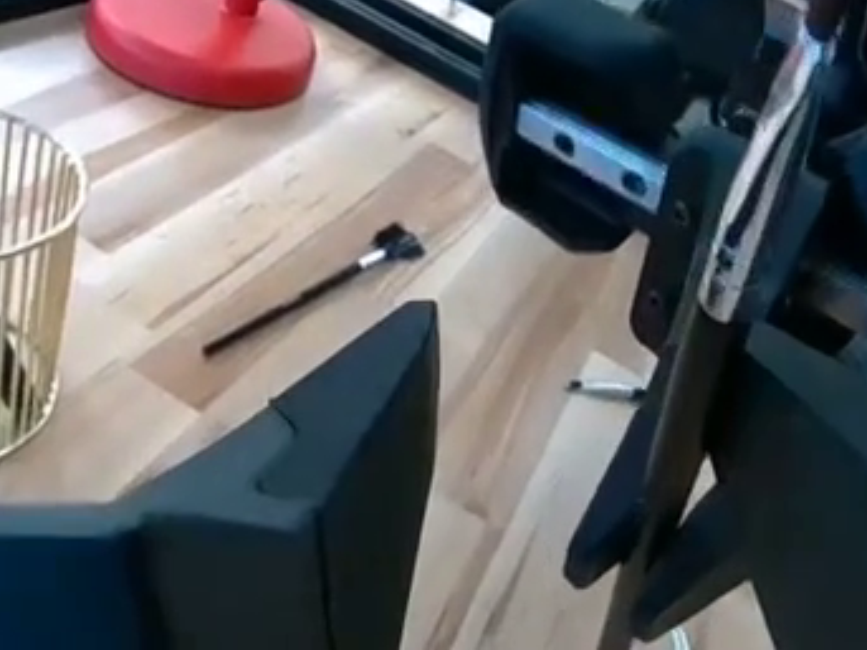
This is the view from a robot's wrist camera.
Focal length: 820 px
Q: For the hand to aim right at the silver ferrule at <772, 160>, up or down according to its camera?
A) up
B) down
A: A) up
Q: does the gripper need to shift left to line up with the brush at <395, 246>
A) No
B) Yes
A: B) Yes
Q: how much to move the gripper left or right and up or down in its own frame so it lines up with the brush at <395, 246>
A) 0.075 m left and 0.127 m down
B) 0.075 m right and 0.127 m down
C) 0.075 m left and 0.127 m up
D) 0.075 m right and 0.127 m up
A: A) 0.075 m left and 0.127 m down
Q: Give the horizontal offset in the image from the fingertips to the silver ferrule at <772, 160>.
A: 0.017 m right.
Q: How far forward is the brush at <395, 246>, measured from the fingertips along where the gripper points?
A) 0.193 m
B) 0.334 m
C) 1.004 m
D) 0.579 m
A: B) 0.334 m
